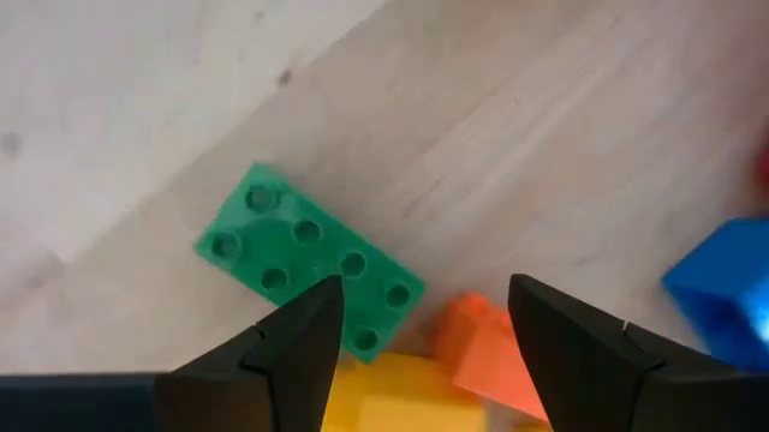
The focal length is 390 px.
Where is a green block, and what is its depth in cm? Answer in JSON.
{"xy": [273, 240], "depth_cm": 12.5}
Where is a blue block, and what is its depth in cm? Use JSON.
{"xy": [716, 282], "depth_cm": 14.4}
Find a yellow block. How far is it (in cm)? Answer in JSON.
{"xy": [397, 395], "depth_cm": 12.7}
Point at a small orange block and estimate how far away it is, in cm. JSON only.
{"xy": [476, 352], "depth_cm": 12.9}
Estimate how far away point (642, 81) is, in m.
0.154
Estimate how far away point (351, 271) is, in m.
0.129
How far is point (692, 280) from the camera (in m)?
0.151
